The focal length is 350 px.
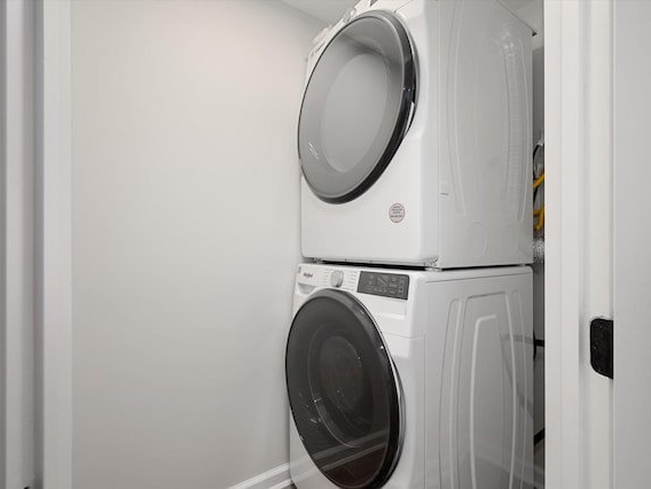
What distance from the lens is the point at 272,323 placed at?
1.71 meters

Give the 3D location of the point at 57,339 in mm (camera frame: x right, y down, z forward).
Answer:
(-353, 125, 465)

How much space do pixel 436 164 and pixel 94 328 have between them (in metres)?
1.33

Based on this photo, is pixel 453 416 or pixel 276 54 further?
pixel 276 54

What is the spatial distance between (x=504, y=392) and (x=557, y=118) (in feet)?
3.70

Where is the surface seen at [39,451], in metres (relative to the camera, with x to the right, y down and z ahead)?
(-0.37, 0.27, 0.46)

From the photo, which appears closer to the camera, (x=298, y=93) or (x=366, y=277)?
(x=366, y=277)

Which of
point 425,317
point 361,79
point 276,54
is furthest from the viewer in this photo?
point 276,54

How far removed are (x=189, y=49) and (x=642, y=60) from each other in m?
1.50

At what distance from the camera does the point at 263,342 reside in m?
1.68

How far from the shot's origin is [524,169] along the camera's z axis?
151cm

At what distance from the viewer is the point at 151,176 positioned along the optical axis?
1389 millimetres

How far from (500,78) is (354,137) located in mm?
635

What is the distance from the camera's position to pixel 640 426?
0.50 metres

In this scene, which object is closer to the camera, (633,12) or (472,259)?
(633,12)

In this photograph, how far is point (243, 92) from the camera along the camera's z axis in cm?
161

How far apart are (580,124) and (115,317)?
1.48 meters

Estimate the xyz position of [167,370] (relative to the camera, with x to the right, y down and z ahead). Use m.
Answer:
(-0.64, 0.51, 1.43)

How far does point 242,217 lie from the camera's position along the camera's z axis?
1.62m

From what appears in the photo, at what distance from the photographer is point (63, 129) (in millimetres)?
475

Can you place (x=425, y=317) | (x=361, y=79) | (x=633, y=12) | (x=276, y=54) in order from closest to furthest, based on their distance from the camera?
(x=633, y=12)
(x=425, y=317)
(x=361, y=79)
(x=276, y=54)

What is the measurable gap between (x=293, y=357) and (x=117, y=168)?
1031 mm

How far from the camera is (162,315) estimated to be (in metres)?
1.42
